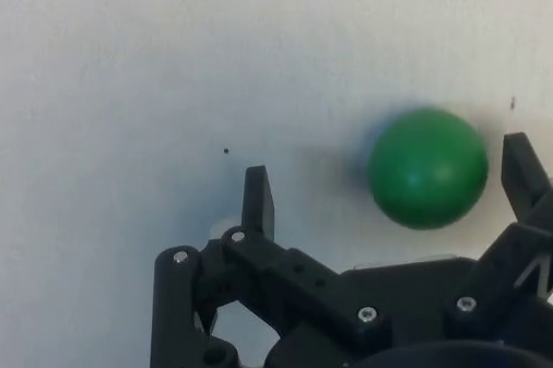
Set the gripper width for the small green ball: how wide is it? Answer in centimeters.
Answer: 4.4
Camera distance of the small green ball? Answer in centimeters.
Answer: 23.0
